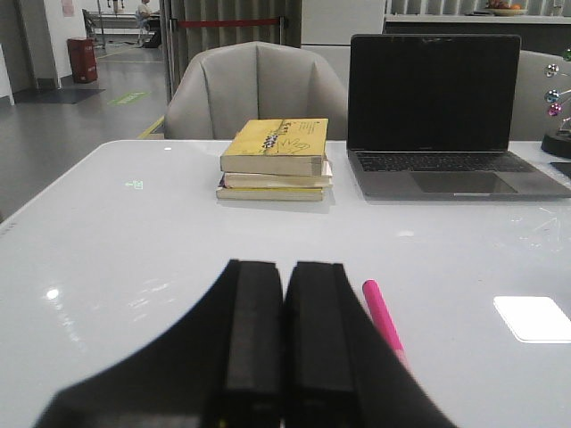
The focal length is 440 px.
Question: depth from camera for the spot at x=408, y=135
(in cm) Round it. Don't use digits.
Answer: eighty-one centimetres

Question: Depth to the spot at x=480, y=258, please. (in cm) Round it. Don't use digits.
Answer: forty-nine centimetres

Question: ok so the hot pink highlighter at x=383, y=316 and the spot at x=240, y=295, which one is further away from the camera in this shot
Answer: the hot pink highlighter at x=383, y=316

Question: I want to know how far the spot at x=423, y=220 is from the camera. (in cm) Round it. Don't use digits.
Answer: fifty-seven centimetres

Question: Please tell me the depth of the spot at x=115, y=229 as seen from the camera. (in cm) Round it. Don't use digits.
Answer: fifty-four centimetres

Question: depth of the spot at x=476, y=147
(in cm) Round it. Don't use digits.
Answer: eighty-two centimetres

